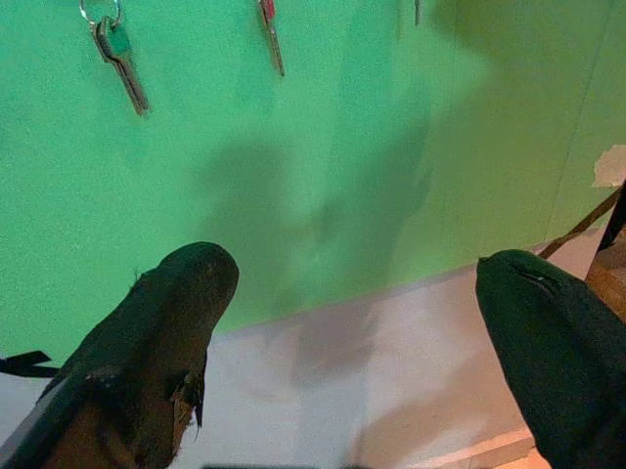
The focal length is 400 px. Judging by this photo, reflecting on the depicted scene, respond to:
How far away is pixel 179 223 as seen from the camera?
29.8cm

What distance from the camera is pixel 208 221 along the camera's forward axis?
0.995ft

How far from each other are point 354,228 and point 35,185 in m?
0.23

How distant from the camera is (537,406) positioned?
74mm

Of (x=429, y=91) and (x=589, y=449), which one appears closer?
(x=589, y=449)

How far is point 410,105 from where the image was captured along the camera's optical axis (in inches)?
11.28

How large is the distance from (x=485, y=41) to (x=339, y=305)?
25.6 cm

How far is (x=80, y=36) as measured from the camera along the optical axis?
21.4 centimetres

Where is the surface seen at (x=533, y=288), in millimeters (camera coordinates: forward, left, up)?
(78, -42, -10)

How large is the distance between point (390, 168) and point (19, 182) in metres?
0.26

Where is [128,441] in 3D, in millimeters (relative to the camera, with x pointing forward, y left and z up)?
(61, 29, -31)

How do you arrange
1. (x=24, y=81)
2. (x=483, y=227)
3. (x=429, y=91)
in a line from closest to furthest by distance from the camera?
(x=24, y=81) < (x=429, y=91) < (x=483, y=227)

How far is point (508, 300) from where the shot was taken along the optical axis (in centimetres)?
8.6

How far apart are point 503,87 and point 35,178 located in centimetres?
32.9

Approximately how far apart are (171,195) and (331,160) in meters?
0.12

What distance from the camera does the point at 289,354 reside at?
16.83 inches

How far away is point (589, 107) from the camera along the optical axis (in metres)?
0.33

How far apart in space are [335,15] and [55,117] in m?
0.18

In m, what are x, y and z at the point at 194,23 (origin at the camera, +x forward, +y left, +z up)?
(0.224, 0.070, 0.120)

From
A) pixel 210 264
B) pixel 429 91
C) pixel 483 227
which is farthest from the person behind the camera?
pixel 483 227

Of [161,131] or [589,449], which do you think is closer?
[589,449]

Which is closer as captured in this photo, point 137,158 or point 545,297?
point 545,297

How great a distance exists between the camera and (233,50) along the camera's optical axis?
0.777 feet
